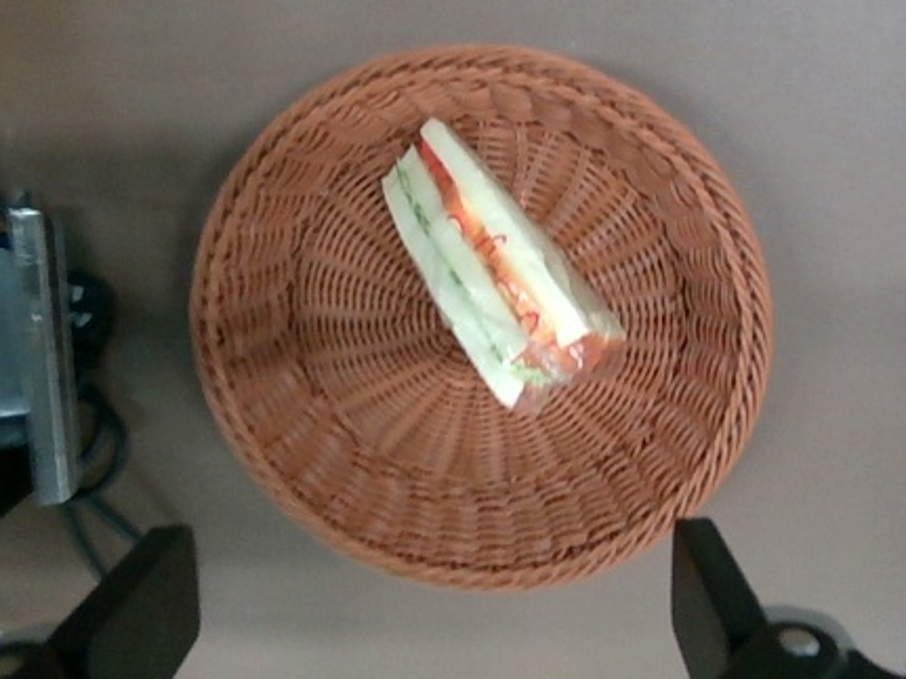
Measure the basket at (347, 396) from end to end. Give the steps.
Actual size ≈ 28.8 cm
Endpoints: (192, 317), (770, 317)
Size in pixels = 770 - 192 = 578 px
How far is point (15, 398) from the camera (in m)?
0.43
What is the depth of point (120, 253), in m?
0.46
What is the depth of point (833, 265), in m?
0.45
